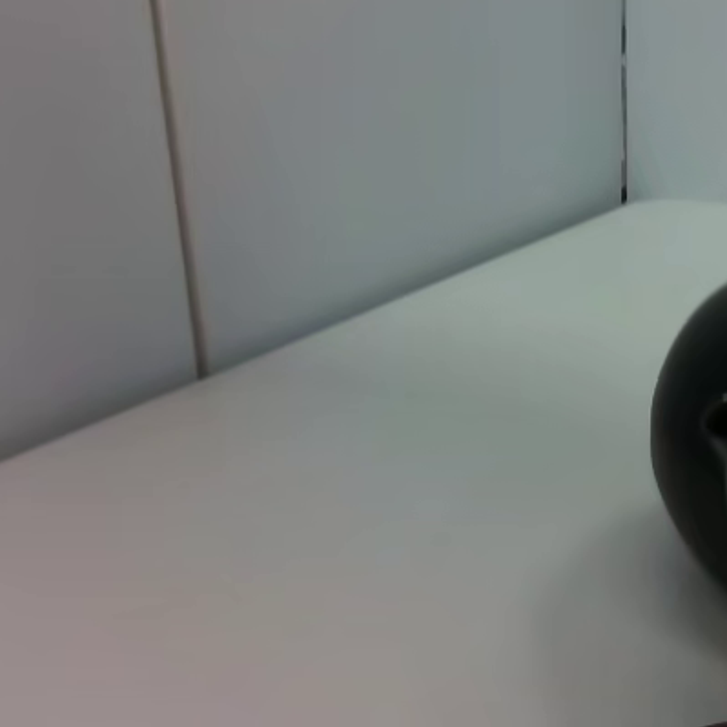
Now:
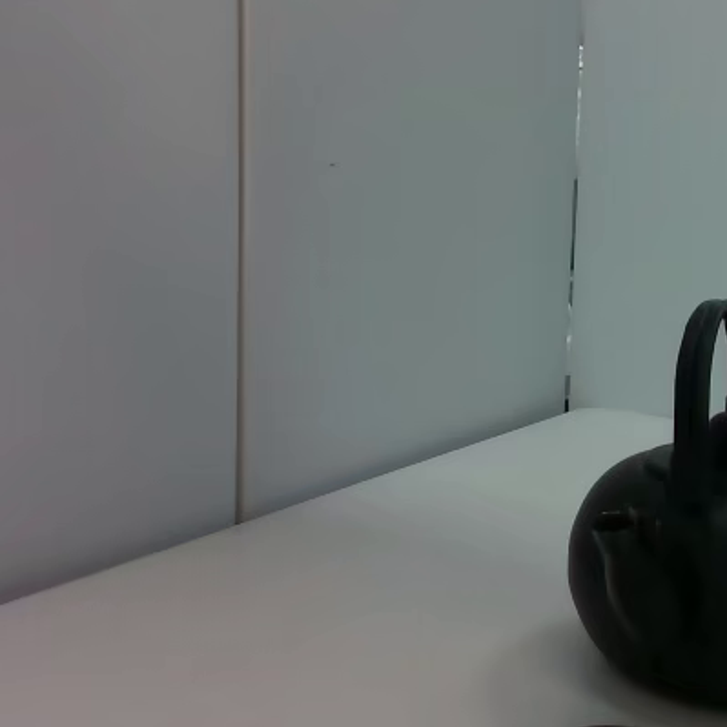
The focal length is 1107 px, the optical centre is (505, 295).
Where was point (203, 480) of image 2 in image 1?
[142, 325]
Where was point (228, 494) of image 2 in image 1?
[183, 339]
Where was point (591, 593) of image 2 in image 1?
[693, 494]
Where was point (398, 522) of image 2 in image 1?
[410, 364]
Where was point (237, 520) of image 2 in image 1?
[200, 372]
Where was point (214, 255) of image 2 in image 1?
[114, 12]
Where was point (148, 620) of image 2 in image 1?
[52, 536]
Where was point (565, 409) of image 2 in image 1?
[623, 200]
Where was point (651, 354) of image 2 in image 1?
[724, 126]
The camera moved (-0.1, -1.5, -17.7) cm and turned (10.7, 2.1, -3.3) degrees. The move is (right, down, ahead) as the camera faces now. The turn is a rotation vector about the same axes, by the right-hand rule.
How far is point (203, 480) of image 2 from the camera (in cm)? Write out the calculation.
Match in image 1: (142, 325)
Lens distortion: small
With the camera's turn undone = (142, 325) rotated by (-10.7, -2.1, 3.3) degrees = (81, 514)
Shift in x = 81 − 203 = -122 px
Pixels from centre = 81 − 505 = -424 px
Depth = (focal length × move right − pixels from centre × move ahead) / shift = (1107 × (-0.1) − (-424) × (-17.7)) / (-122) = (-110.7 − 7504.8) / (-122) = -7615.5 / (-122) = 62.4 cm
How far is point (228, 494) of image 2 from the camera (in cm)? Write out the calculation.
Match in image 1: (183, 339)
Lens distortion: small
With the camera's turn undone = (183, 339) rotated by (-10.7, -2.1, 3.3) degrees = (122, 531)
Shift in x = 122 − 228 = -106 px
Pixels from centre = 122 − 505 = -383 px
Depth = (focal length × move right − pixels from centre × move ahead) / shift = (1107 × (-0.1) − (-383) × (-17.7)) / (-106) = (-110.7 − 6779.1) / (-106) = -6889.8 / (-106) = 65.0 cm
